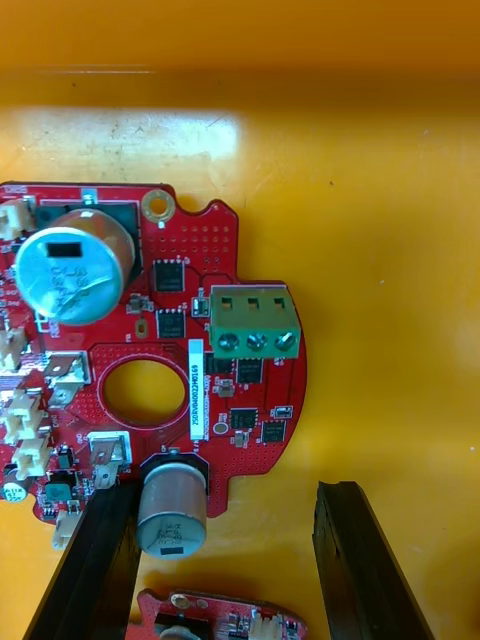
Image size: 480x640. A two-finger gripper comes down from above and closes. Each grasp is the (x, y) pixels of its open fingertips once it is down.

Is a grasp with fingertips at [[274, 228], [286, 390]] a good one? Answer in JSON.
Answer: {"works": true}

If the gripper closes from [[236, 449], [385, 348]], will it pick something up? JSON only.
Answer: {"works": false, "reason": "misses"}

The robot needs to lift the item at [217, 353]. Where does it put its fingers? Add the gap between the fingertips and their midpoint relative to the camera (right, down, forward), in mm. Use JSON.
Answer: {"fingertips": [[175, 316], [320, 327]], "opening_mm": 31, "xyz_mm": [4, 2, 83]}

